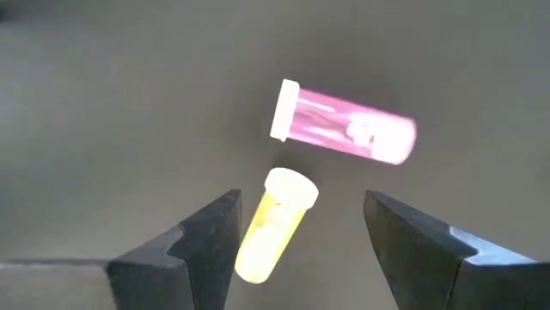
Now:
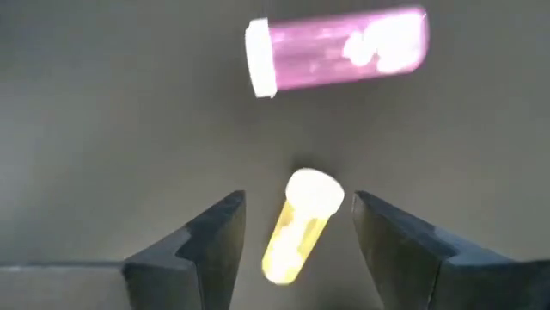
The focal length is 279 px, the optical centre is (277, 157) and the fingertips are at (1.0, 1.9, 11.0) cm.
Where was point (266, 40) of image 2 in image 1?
[293, 99]
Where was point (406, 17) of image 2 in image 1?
[401, 126]
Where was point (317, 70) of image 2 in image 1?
[324, 136]
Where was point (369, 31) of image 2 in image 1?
[372, 123]
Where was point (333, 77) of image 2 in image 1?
[335, 147]
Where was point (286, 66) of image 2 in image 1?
[301, 123]
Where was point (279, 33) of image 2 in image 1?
[305, 97]
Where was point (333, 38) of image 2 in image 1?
[342, 117]
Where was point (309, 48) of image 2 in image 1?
[323, 117]
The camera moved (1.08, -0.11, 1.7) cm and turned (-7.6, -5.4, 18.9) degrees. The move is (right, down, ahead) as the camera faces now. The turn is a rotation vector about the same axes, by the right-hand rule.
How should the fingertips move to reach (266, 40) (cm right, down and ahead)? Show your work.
In image 1: (293, 99)
Lens distortion: small
With the camera's turn undone = (293, 99) rotated by (7.6, 5.4, -18.9) degrees = (293, 53)
Disparity in x = 293 - 266 = 27 px
Pixels from centre = 293 - 277 = 16 px
Depth = (focal length * move right - pixels from centre * move ahead) / disparity = (279 * 1.08 - 16 * 1.7) / 27 = (301.32 - 27.2) / 27 = 274.12 / 27 = 10.2 cm
Right of the camera = (x - centre x) * depth / focal length = (266 - 277) * 10.2 / 279 = -0.4 cm
Down from the camera = (y - centre y) * depth / focal length = (40 - 157) * 10.2 / 279 = -4.3 cm
From the fingertips = (right, down, depth) - fingertips = (-0.4, -4.3, 10.2) - (1.0, 1.9, 11.0) = (-1.4, -6.2, -0.8) cm
Would the fingertips close on that exact spot? no
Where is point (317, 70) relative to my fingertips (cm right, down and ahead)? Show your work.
In image 1: (324, 136)
Lens distortion: small
With the camera's turn undone = (324, 136) rotated by (7.6, 5.4, -18.9) degrees = (336, 79)
Disparity in x = 336 - 317 = 19 px
Pixels from centre = 336 - 277 = 59 px
Depth = (focal length * move right - pixels from centre * move ahead) / disparity = (279 * 1.08 - 59 * 1.7) / 19 = (301.32 - 100.3) / 19 = 201.02 / 19 = 10.6 cm
Right of the camera = (x - centre x) * depth / focal length = (317 - 277) * 10.6 / 279 = 1.5 cm
Down from the camera = (y - centre y) * depth / focal length = (70 - 157) * 10.6 / 279 = -3.3 cm
From the fingertips = (right, down, depth) - fingertips = (1.5, -3.3, 10.6) - (1.0, 1.9, 11.0) = (0.5, -5.2, -0.4) cm
Would the fingertips close on that exact spot? no
